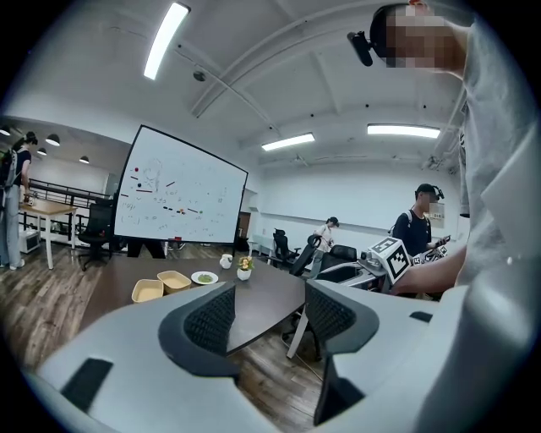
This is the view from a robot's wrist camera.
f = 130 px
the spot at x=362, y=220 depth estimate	2.6 meters
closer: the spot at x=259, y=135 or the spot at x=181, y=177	the spot at x=181, y=177
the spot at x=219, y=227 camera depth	1.3 meters
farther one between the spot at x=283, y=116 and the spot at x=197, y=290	the spot at x=283, y=116
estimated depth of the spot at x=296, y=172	3.9 meters
